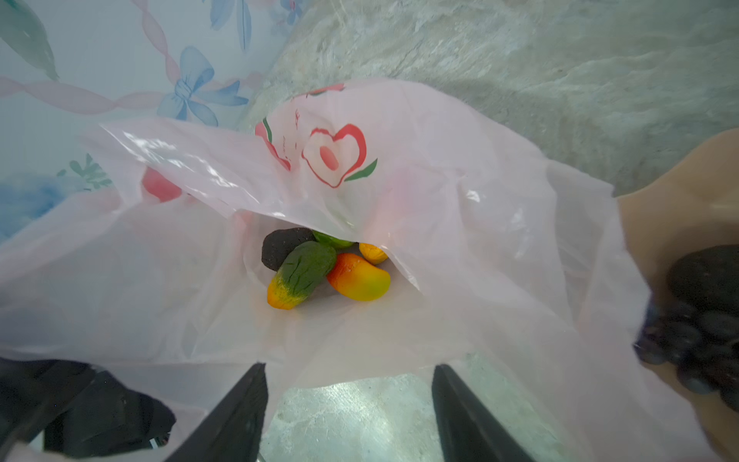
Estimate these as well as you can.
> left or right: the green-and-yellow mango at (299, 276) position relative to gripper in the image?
left
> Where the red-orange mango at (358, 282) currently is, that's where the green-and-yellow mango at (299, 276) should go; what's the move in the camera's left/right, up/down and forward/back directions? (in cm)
right by 6.1 cm, down by 0.8 cm, forward by 1.2 cm
